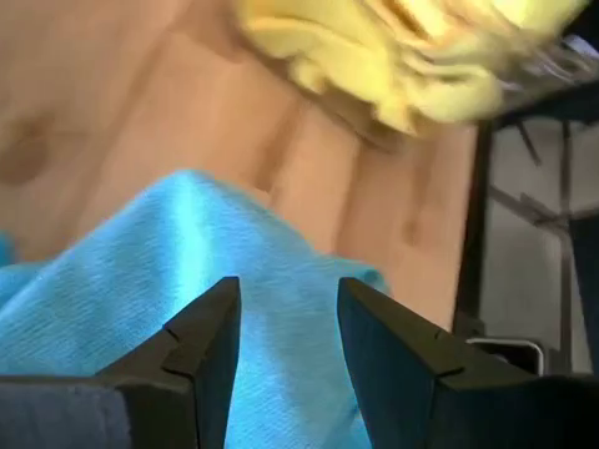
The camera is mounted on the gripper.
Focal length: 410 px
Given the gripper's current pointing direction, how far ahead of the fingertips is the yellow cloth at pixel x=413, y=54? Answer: approx. 0.115m
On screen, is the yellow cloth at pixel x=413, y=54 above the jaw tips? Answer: yes
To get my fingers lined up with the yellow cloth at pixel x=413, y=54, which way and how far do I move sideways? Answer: right 0.065m
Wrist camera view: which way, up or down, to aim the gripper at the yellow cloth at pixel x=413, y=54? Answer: up
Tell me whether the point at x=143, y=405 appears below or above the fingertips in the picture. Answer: below
